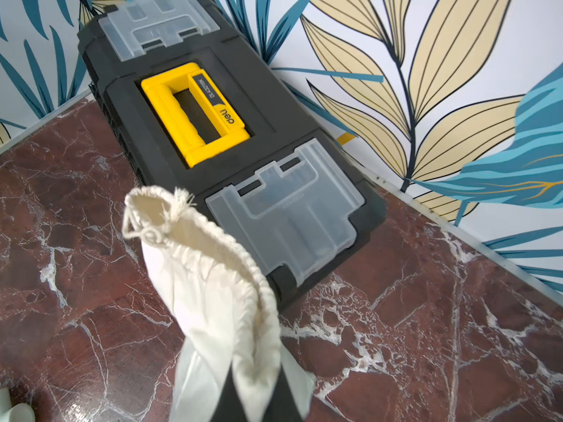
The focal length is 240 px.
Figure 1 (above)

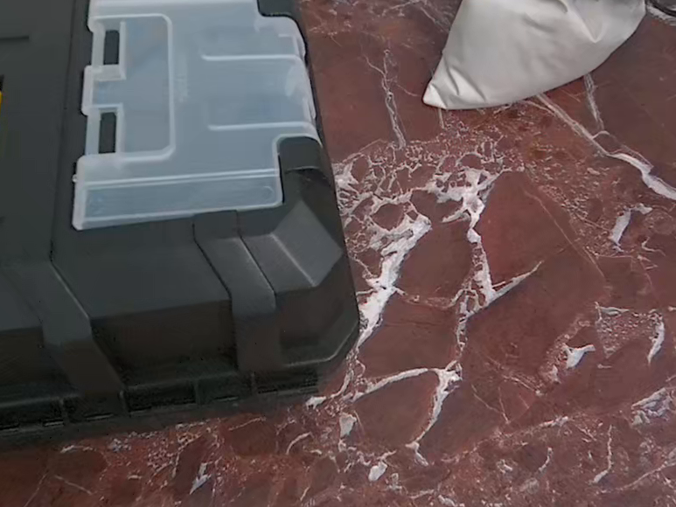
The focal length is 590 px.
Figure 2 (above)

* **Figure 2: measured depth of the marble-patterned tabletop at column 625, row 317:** 17 inches
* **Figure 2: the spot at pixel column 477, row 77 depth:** 19 inches
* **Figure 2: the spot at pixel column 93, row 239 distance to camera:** 9 inches
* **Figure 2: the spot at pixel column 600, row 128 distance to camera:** 20 inches
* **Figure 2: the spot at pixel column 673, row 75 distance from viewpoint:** 21 inches
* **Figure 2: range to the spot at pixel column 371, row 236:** 17 inches
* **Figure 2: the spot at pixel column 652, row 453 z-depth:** 15 inches
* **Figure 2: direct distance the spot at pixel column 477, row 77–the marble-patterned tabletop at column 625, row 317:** 8 inches
